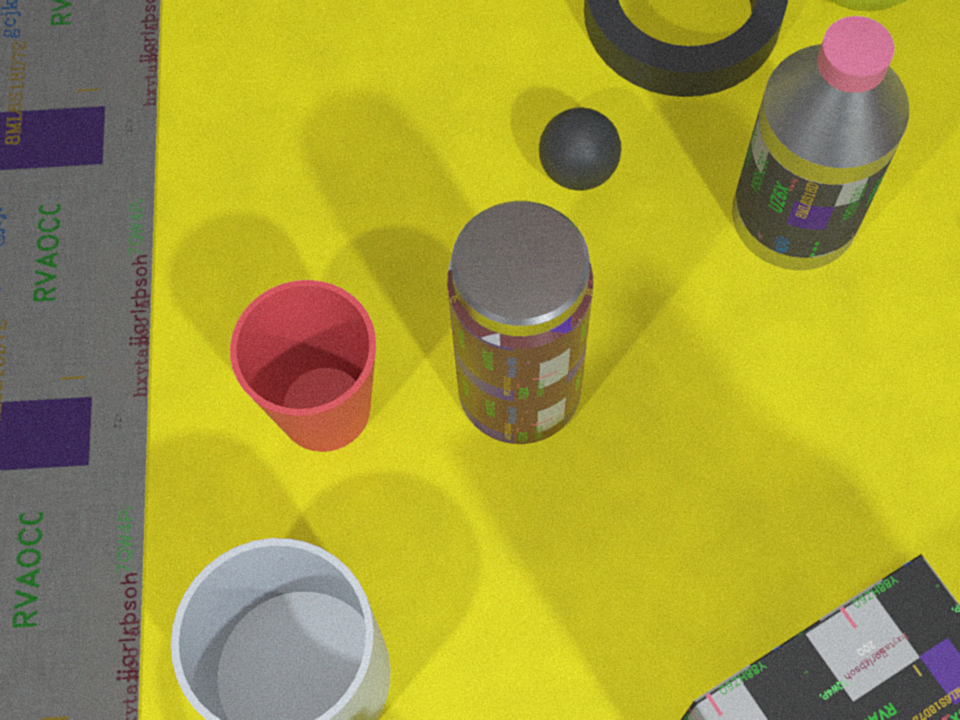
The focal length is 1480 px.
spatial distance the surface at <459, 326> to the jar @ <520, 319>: 40 millimeters.
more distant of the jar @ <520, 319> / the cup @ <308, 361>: The cup.
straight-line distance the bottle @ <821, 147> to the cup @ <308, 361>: 265 millimeters.
